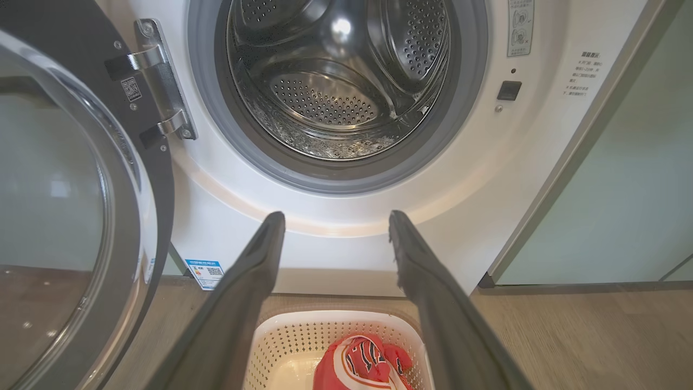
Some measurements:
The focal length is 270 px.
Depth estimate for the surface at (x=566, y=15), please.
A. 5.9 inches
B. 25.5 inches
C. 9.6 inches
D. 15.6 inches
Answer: C. 9.6 inches
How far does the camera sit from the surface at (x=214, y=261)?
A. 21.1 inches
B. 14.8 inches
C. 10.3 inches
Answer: A. 21.1 inches
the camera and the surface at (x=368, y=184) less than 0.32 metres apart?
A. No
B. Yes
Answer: A. No
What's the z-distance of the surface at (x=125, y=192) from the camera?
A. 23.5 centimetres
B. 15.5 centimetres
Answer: A. 23.5 centimetres
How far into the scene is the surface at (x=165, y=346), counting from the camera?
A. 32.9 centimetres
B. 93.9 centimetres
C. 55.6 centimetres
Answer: C. 55.6 centimetres
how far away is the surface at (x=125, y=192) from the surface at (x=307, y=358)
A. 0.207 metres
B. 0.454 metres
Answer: B. 0.454 metres
